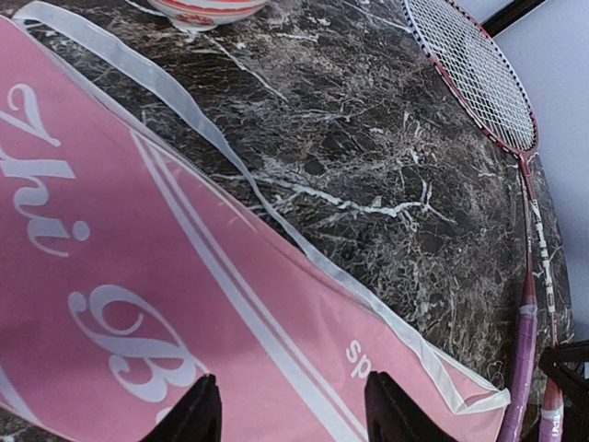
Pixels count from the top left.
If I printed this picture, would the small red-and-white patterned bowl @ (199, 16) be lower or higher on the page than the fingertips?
In the picture, the small red-and-white patterned bowl @ (199, 16) appears higher than the fingertips.
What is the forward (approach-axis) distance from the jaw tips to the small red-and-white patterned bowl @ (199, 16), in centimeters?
Around 14.8 centimeters forward.
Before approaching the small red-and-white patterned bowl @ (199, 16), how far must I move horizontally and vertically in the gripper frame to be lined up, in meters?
Move 0.061 meters left and 0.141 meters up.
